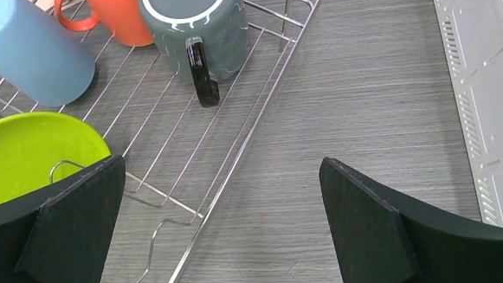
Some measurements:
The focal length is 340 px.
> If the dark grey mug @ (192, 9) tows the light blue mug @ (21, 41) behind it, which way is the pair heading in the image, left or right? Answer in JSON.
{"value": "right"}
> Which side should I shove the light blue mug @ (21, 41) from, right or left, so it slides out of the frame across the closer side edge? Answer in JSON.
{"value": "right"}
